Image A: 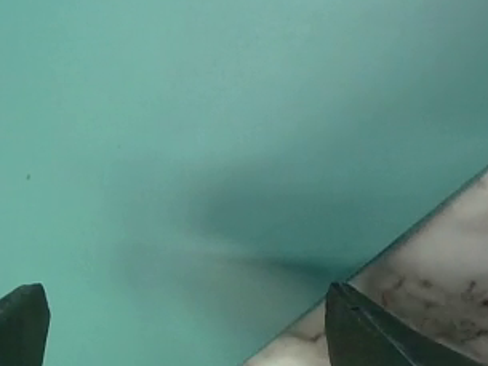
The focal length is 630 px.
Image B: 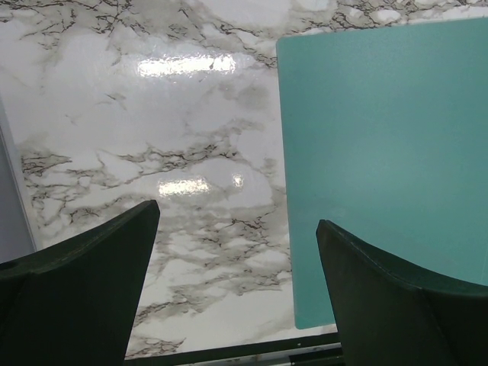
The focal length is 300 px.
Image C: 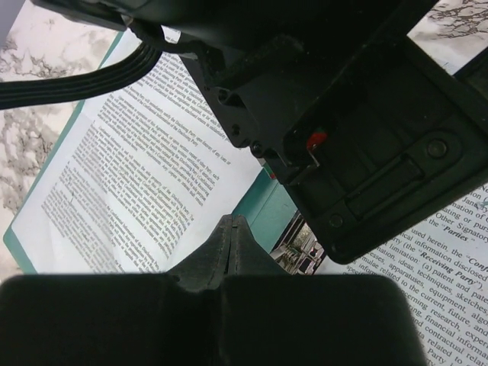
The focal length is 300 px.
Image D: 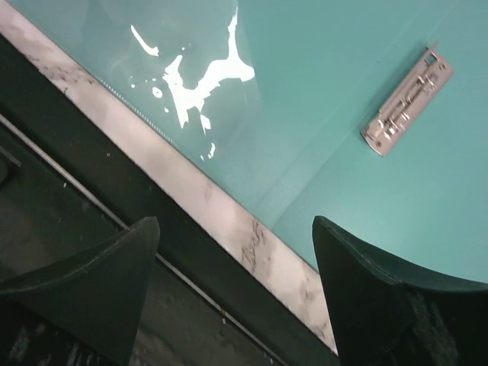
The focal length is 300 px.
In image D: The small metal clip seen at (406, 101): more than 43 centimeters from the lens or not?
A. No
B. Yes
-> A.
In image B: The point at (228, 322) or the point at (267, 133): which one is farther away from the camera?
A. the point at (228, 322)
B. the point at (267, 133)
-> A.
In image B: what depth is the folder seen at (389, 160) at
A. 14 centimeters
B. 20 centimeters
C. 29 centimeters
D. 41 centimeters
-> C.
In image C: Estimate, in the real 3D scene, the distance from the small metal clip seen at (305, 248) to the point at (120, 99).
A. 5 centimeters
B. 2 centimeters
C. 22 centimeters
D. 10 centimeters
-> C.
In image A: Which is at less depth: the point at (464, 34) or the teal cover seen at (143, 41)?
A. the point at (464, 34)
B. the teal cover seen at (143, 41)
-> A.
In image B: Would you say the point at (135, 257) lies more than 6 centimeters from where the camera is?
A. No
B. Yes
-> B.
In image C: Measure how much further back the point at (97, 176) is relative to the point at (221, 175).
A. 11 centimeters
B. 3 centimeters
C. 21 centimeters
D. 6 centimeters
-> D.
